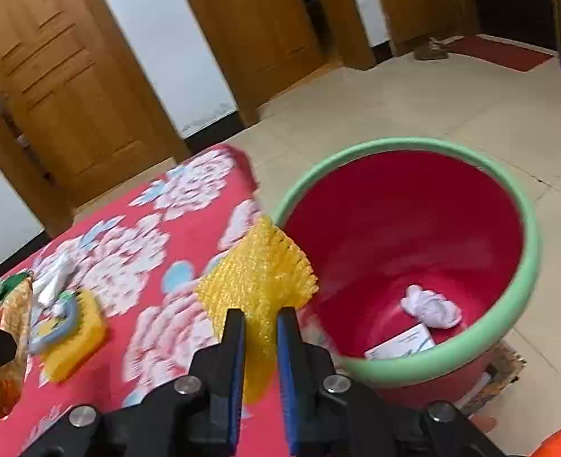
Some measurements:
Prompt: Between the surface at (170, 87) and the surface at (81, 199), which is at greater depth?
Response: the surface at (81, 199)

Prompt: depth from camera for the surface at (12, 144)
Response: around 1513 millimeters

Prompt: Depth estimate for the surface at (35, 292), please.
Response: around 319 millimeters

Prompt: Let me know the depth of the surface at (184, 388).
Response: around 75 millimeters

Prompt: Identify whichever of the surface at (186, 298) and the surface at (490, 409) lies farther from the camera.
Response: the surface at (490, 409)

